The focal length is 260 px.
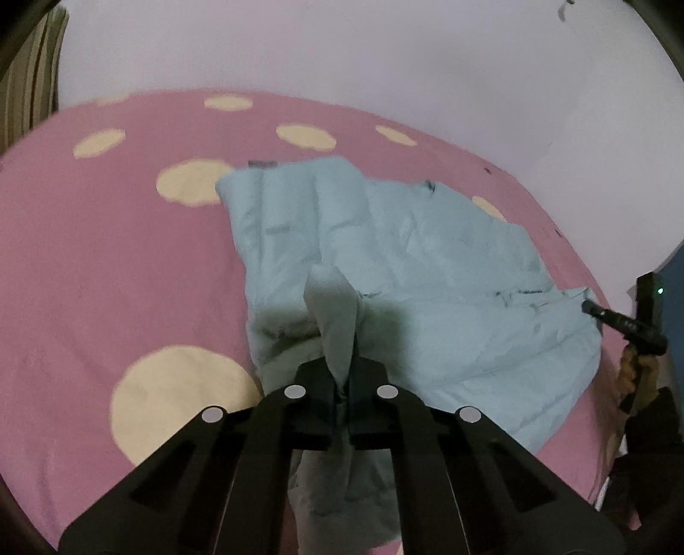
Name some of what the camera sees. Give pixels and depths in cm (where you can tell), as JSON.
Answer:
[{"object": "quilted jacket", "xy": [410, 256], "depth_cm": 23.3}, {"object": "pink spotted bedspread", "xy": [98, 264]}]

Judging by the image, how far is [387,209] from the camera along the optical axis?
264 mm

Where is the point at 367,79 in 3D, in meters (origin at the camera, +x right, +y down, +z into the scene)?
(0.071, -0.570, 0.595)

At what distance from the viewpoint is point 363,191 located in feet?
0.896

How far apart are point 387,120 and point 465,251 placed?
1.979ft

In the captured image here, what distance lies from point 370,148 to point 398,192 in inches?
9.14

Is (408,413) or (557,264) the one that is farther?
(557,264)

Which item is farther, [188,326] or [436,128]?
[436,128]

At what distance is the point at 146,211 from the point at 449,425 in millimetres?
291

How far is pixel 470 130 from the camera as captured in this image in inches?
30.40

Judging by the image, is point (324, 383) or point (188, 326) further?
point (188, 326)

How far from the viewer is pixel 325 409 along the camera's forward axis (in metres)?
0.074

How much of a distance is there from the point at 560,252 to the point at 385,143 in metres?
0.592

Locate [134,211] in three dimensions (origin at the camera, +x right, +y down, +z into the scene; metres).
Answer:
(-0.212, -0.066, 0.197)

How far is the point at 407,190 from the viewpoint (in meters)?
0.305

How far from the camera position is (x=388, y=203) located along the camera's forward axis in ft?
0.889

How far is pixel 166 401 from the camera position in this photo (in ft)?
0.388

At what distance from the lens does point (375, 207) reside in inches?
10.32
